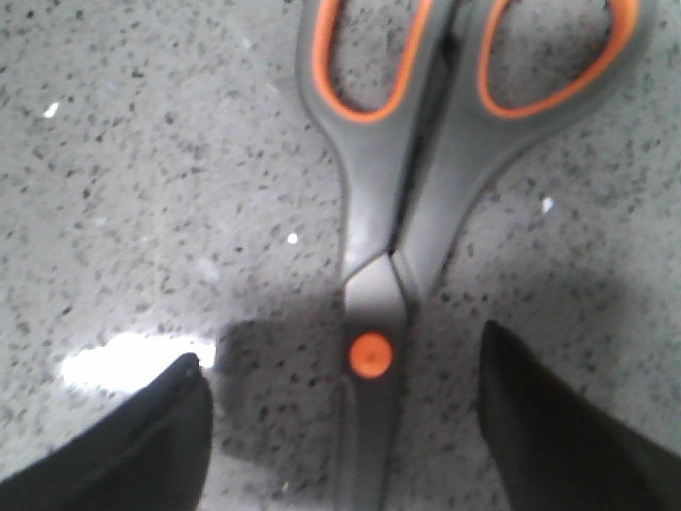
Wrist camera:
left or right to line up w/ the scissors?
right

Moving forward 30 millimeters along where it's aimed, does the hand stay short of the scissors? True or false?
false

